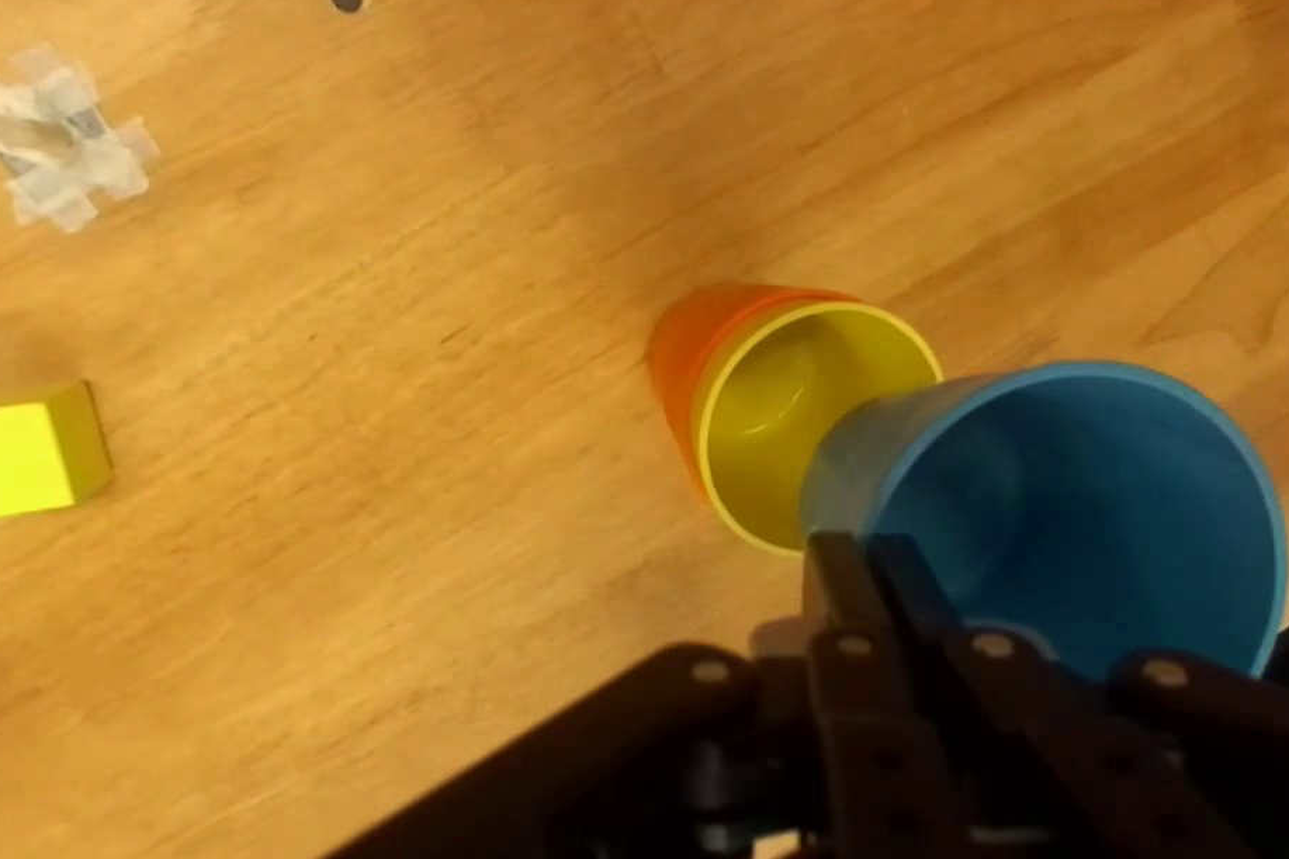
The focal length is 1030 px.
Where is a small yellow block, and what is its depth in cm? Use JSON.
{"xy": [26, 439], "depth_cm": 31.7}
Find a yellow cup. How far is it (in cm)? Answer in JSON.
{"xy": [825, 354], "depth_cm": 37.5}
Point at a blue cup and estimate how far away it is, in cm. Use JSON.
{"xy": [1069, 478], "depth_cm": 22.1}
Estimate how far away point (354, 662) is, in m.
0.402
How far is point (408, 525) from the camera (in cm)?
38.8
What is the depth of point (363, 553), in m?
0.388
